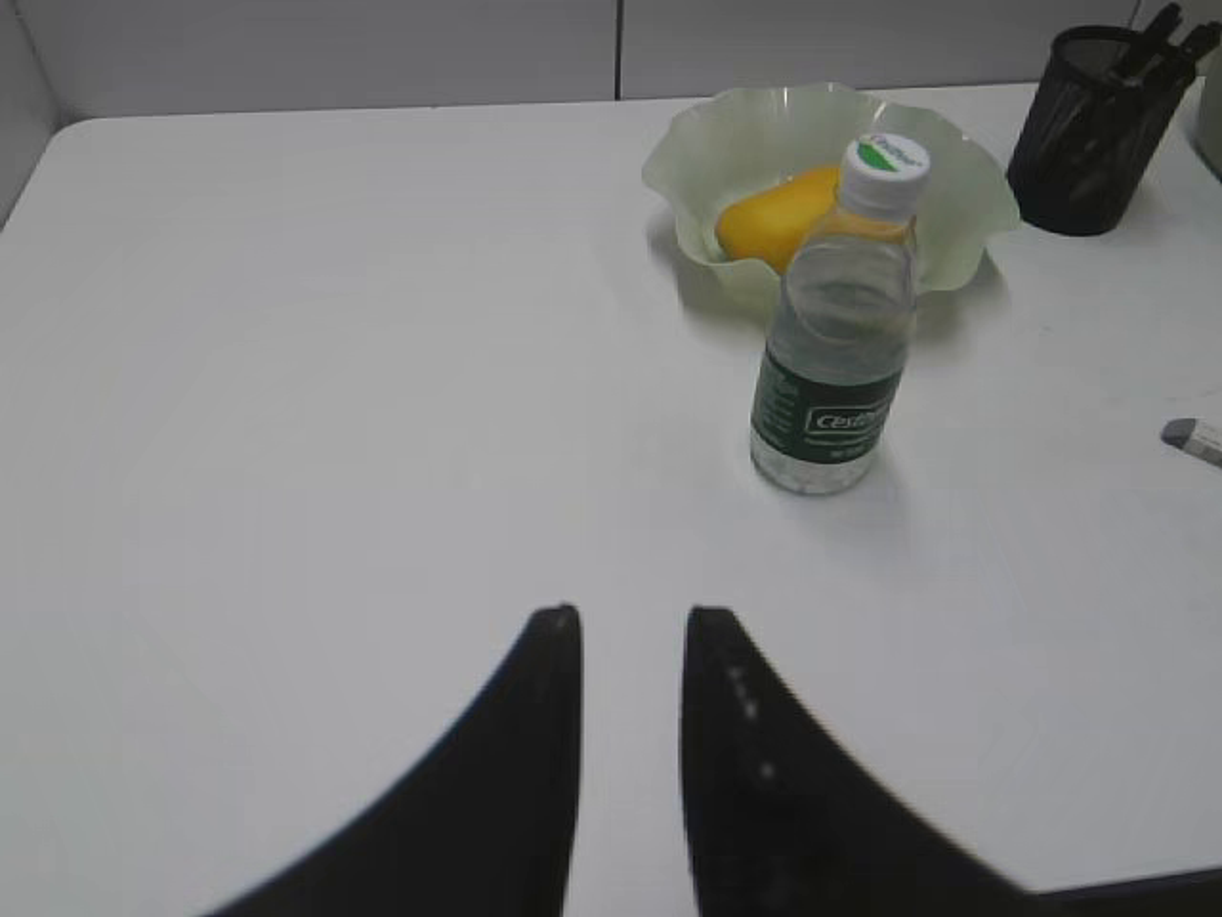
From this photo, how wide is the bottle near 837,335? Use m. Round it. -> About 0.05 m, judging by the image.
distance camera the bottle near 837,335
Use m. Round it. -> Its depth is about 0.38 m.
